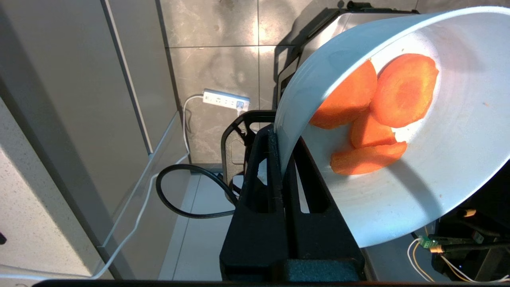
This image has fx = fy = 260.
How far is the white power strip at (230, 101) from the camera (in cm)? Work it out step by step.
Actual size: about 20.9 cm
Edge pixels: (203, 95), (249, 105)
Size in the image = sqrt((249 - 203)^2 + (105 - 95)^2) = 47 px
Distance = focal length * actual size / size in the image = 260 * 20.9 / 47 = 115.6 cm
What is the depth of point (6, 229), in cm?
41.8
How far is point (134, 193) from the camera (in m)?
0.710
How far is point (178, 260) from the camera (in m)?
0.924
